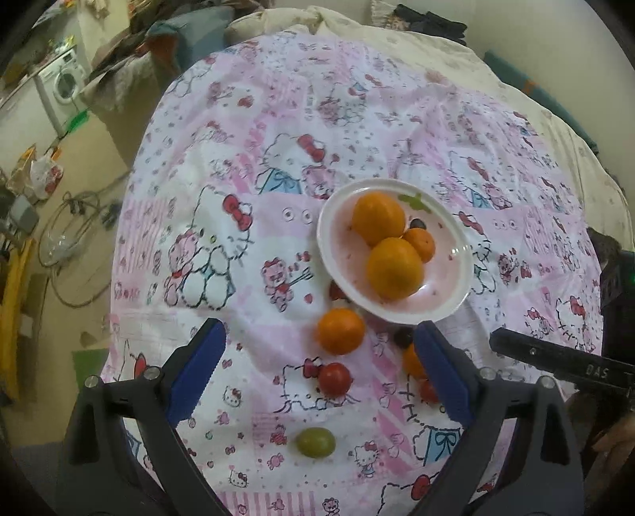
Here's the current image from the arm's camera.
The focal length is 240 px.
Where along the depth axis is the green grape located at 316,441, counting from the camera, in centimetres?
15.5
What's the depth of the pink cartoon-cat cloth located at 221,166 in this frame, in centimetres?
27.3
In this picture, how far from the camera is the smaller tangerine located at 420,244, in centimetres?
25.9
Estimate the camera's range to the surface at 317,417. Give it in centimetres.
18.2
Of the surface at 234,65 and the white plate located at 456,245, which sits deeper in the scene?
surface at 234,65
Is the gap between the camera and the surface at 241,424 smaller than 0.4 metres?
Yes
